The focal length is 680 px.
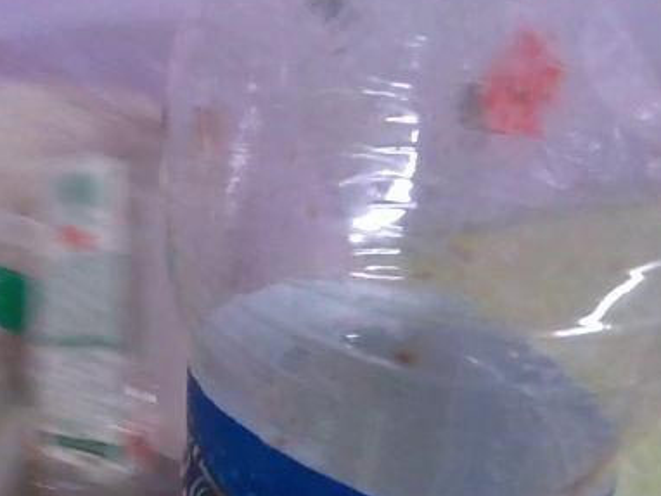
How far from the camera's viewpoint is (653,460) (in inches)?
18.42

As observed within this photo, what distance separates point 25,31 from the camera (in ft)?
1.450

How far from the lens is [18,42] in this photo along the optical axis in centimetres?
44.7

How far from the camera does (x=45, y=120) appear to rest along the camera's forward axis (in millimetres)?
313

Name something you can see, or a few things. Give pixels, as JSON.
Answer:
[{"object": "clear plastic bottle", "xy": [474, 209]}]

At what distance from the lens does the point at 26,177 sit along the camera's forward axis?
0.342 meters
